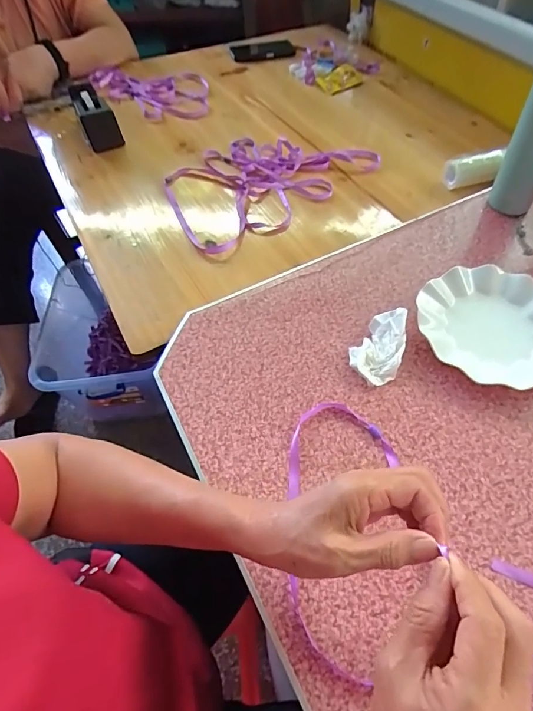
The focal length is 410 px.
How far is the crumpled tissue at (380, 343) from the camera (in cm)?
48.9
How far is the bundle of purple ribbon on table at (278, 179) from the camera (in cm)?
74.6
